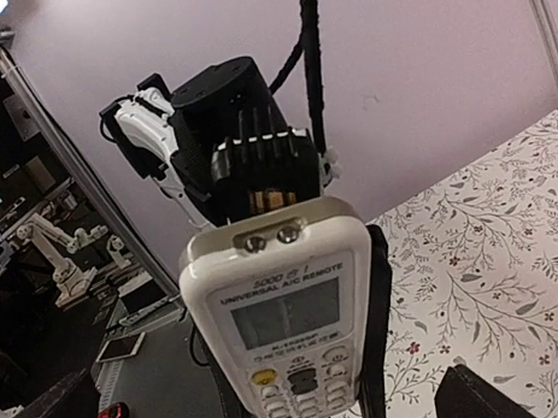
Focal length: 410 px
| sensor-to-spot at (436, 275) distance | 23 inches. |
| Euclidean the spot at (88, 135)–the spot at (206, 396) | 21 inches. |
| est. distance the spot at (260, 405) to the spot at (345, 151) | 28 inches. |
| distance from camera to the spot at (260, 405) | 6 inches. |
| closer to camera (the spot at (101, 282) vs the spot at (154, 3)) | The spot at (154, 3). |
